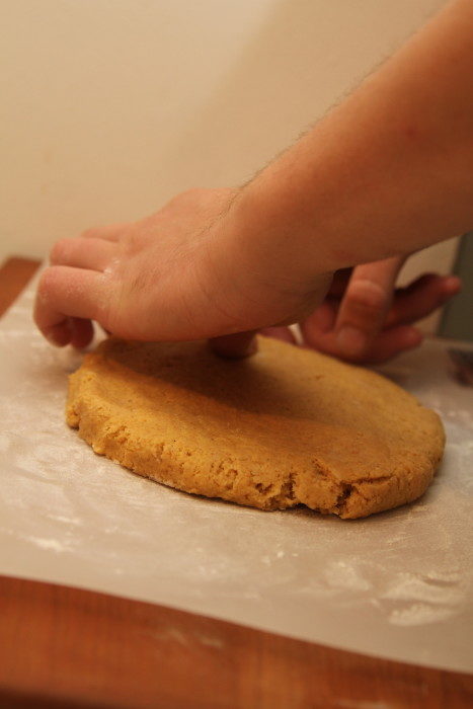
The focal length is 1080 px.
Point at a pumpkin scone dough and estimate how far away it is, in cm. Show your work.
Position in the image: (255, 424)
Edges: (70, 394), (441, 455)
Size in the image = √((441 - 70)² + (455 - 394)²) = 376 px
Actual size ≈ 17.5 cm
Depth = focal length × actual size / size in the image = 1080 × 17.5 / 376 = 50.3 cm
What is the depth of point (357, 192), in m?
0.41
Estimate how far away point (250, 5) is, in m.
0.73
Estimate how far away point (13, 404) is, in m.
0.52
